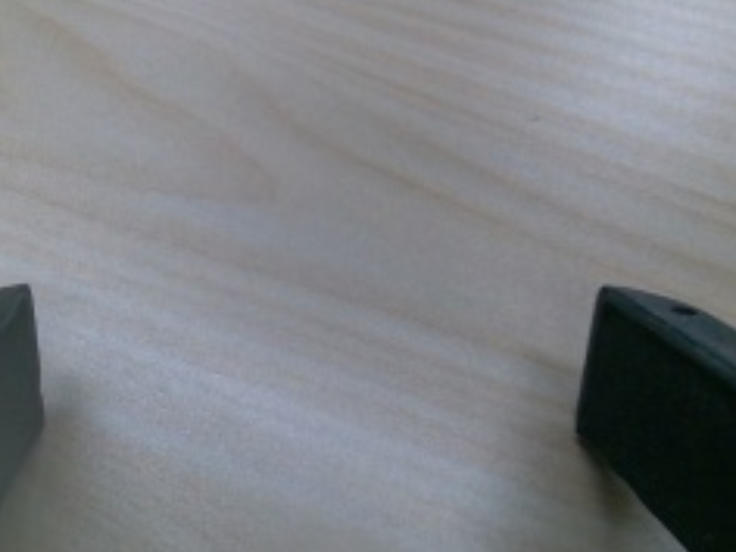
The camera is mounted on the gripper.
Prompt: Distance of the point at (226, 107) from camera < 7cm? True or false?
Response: false

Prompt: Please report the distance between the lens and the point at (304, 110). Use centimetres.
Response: 12.9

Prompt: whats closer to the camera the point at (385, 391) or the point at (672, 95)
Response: point at (385, 391)

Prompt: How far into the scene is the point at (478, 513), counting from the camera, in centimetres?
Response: 9.8

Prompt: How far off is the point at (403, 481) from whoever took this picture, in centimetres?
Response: 9.8

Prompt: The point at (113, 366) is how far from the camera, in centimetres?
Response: 9.9

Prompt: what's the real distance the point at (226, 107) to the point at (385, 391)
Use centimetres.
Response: 6.2

